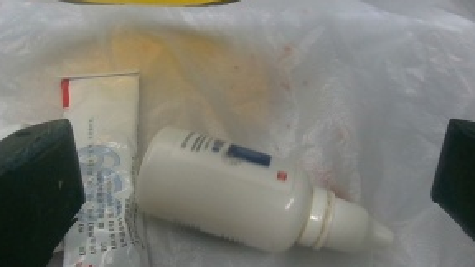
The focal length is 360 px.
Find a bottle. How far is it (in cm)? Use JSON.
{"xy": [236, 193], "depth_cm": 11.4}
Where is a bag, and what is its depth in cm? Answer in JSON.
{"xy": [385, 56], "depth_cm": 18.9}
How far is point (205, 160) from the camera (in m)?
0.117
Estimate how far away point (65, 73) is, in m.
0.155
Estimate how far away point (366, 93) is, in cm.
17.3
